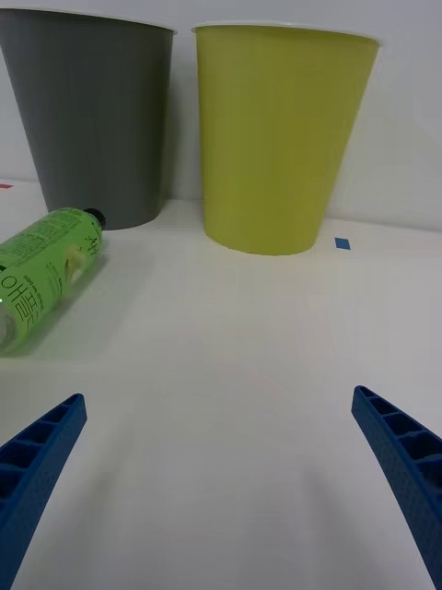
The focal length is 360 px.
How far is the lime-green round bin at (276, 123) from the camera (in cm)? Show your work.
Physical size ≈ 23.2 cm
Edges: (286, 25), (286, 253)
Size in pixels = 253 - 25 = 228 px
Distance = focal length * physical size / size in pixels = 360 * 23.2 / 228 = 36.6 cm
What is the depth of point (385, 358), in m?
0.30
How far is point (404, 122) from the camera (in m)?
0.50
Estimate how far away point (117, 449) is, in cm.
21.1
